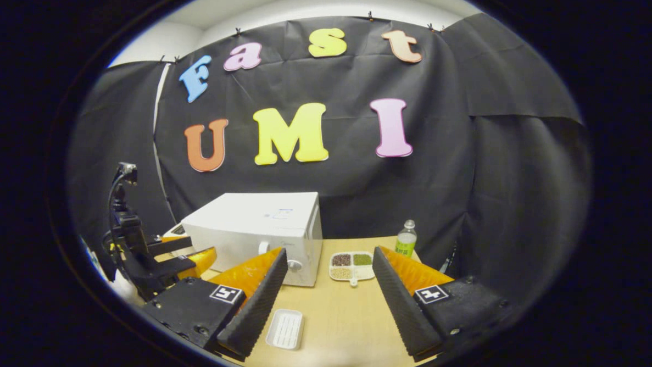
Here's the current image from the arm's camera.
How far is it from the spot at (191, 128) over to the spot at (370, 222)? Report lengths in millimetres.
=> That's roughly 1162 mm.
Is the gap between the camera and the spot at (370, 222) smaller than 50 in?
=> Yes
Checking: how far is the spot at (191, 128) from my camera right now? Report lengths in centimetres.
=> Roughly 76.3 cm.
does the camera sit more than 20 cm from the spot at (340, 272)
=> Yes
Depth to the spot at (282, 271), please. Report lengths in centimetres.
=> Roughly 12.3 cm from the viewpoint.
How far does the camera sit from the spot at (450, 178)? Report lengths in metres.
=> I'd estimate 0.719 m.
